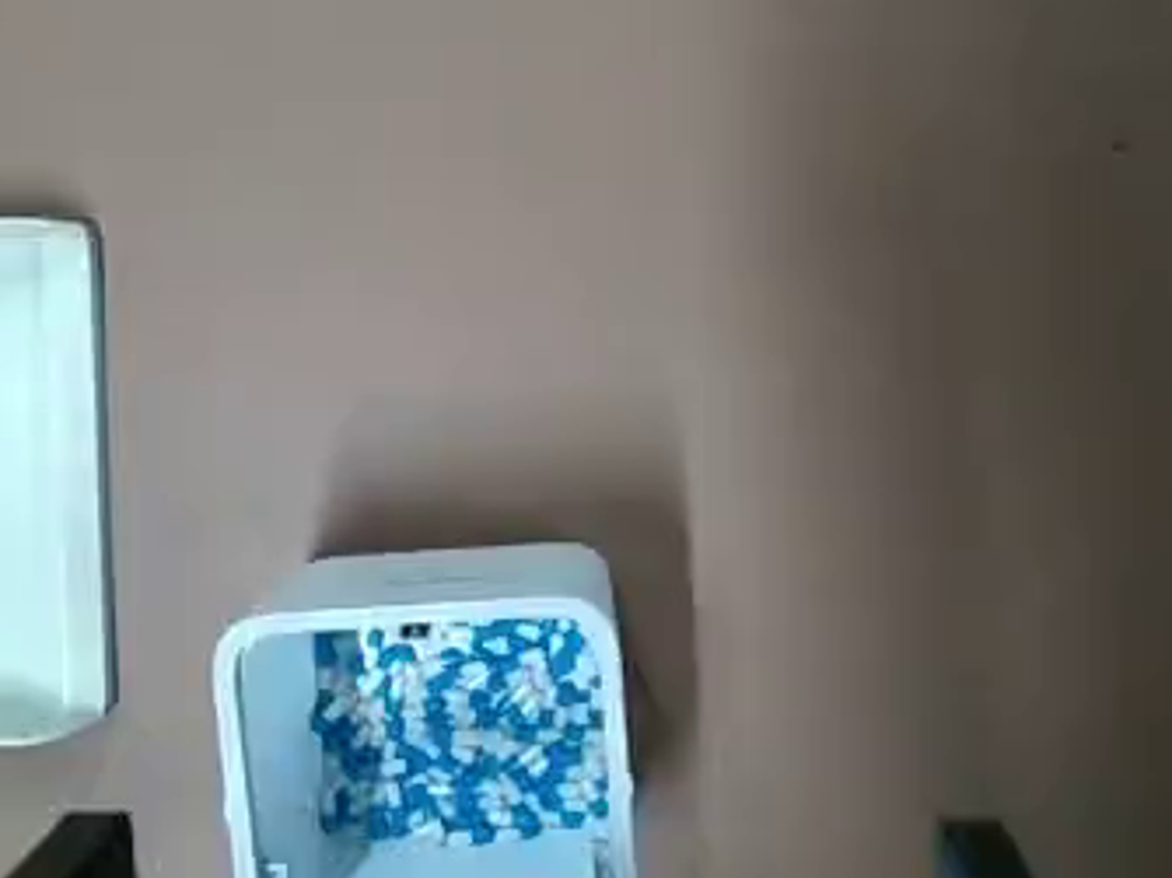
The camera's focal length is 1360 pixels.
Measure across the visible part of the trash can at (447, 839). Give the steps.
Physical size ≈ 14.9 cm
Opposite edges: (229, 839), (631, 839)
Size in the image = 631 - 229 = 402 px
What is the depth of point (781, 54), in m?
0.585
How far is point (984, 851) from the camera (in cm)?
12.8
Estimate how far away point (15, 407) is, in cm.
60.3
